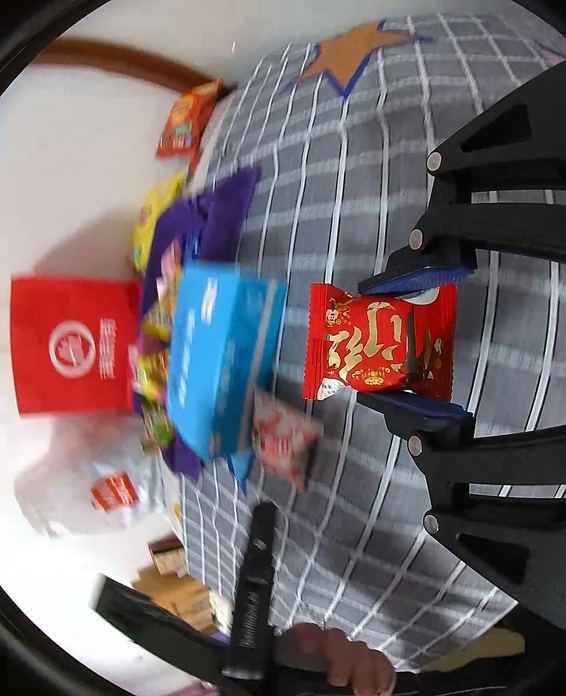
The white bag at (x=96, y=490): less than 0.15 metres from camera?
nope
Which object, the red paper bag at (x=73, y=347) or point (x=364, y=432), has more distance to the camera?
My answer is the red paper bag at (x=73, y=347).
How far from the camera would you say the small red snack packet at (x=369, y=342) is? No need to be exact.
That's 0.10 metres.
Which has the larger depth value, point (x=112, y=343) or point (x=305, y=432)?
I'd go with point (x=112, y=343).
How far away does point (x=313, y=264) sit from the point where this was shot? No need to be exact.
Approximately 0.20 metres.
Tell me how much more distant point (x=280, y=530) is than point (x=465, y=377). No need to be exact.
Point (x=280, y=530) is farther by 0.09 metres.
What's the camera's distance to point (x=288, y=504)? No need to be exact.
Looks like 0.21 metres.
